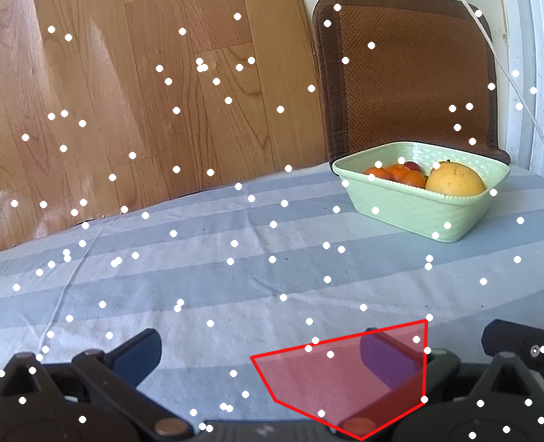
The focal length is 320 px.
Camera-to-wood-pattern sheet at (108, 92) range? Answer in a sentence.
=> Measured from the camera, the wood-pattern sheet at (108, 92) is 0.43 m away.
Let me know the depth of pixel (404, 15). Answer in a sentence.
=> From the viewpoint of this photo, pixel (404, 15) is 0.40 m away.
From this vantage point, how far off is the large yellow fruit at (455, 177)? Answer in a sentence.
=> The distance from the camera to the large yellow fruit at (455, 177) comes out to 0.26 m.
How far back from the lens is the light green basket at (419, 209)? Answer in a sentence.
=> The scene depth at the light green basket at (419, 209) is 0.27 m.
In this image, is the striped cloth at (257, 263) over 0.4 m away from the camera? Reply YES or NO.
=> NO
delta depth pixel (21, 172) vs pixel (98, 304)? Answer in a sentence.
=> Subtracting the depth of pixel (98, 304) from that of pixel (21, 172) gives 0.19 m.
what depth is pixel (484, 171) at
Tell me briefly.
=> From the lens, pixel (484, 171) is about 0.33 m away.
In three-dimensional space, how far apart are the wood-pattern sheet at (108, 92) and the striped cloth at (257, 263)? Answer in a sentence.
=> The distance separating the wood-pattern sheet at (108, 92) and the striped cloth at (257, 263) is roughly 0.38 m.
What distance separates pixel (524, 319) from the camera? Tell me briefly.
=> Pixel (524, 319) is at a depth of 0.17 m.
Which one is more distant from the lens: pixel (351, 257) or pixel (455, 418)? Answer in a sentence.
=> Of pixel (351, 257) and pixel (455, 418), the one farther from the camera is pixel (351, 257).
